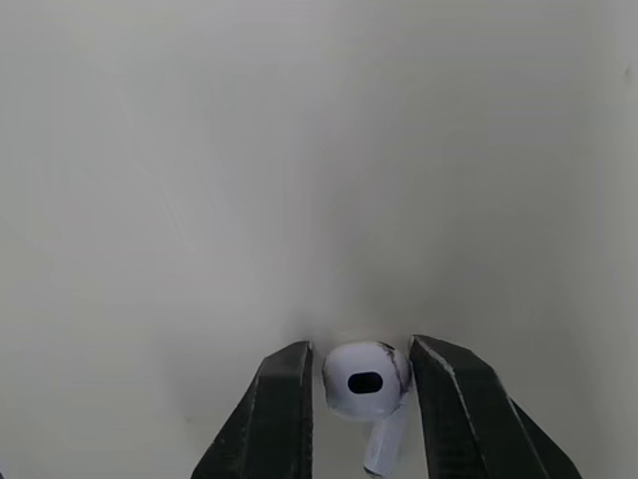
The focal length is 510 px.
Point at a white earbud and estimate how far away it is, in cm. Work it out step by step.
Pixel: (365, 374)
Edges: (333, 410), (405, 410)
Apparent size = 405 - 333 = 72 px
Physical size ≈ 1.4 cm
Depth = focal length × physical size / apparent size = 510 × 1.4 / 72 = 9.9 cm
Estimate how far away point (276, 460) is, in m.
0.065
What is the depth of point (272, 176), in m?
0.091
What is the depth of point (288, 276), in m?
0.098
